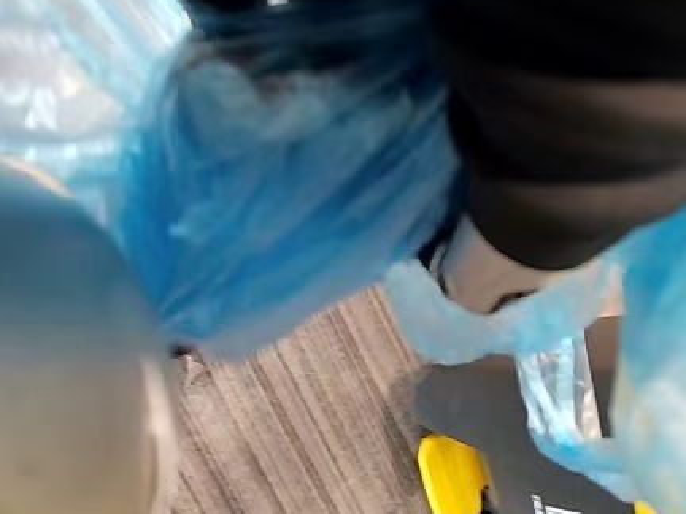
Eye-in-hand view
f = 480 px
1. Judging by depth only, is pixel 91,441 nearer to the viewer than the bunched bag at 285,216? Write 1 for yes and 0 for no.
0
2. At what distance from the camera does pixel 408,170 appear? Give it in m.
0.080 metres
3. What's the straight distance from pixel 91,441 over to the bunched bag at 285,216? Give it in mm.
73 millimetres
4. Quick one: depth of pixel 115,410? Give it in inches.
4.6 inches
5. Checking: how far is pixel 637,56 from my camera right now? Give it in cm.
4.4 centimetres
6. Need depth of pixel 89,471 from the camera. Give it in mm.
115 millimetres
